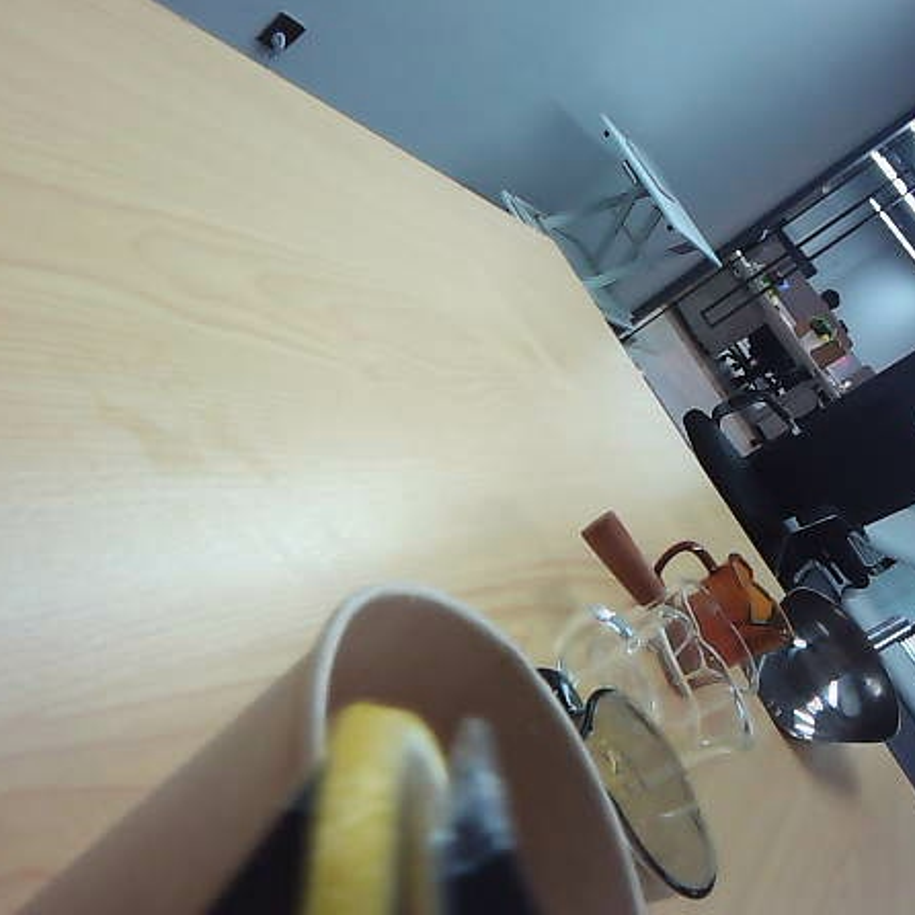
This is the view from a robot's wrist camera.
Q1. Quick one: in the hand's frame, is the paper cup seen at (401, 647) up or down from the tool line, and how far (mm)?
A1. 27 millimetres down

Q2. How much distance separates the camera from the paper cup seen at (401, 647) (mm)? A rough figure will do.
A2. roughly 153 millimetres

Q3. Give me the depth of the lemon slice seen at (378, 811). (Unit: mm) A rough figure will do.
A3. roughly 88 millimetres

